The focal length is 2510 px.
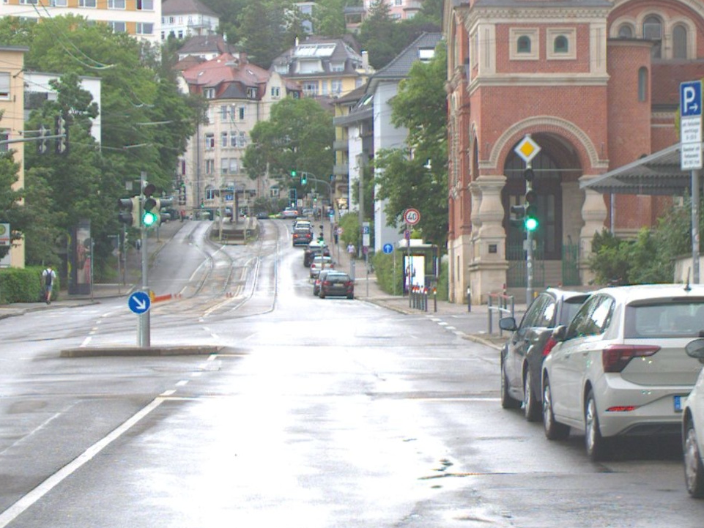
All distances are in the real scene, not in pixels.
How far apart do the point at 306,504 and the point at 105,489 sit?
79.5 inches

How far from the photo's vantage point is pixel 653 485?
782 inches

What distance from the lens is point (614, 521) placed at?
16970 millimetres

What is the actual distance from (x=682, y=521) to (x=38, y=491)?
5.12 meters

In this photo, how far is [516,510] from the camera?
17.8 meters

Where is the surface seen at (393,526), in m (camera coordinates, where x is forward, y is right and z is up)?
(16.87, 0.28, -1.76)

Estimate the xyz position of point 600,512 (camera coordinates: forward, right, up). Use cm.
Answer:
(1739, 172, -171)

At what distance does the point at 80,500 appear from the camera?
60.3 ft

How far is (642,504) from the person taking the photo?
18.3 m

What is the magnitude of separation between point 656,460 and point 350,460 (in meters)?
3.12

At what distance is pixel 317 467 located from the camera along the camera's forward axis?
69.7ft

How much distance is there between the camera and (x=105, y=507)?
700 inches

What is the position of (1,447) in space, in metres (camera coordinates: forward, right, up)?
(23.93, -3.36, -1.74)

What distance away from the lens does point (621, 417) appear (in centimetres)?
2040

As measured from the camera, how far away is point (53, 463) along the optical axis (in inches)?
857
